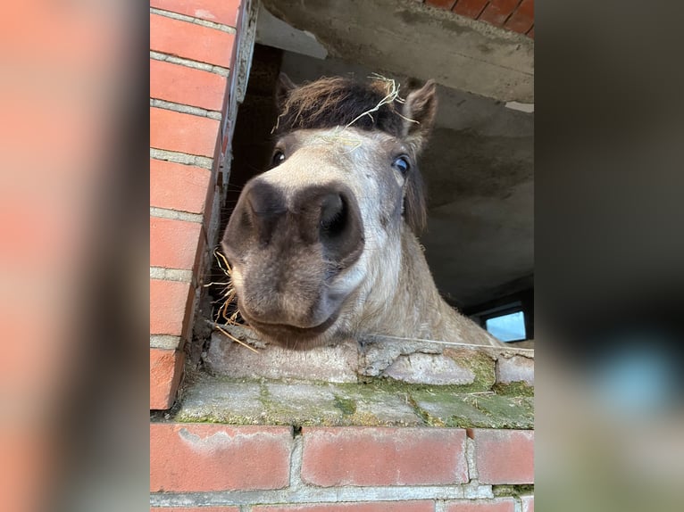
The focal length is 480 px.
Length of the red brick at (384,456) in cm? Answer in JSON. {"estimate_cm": 21.0}
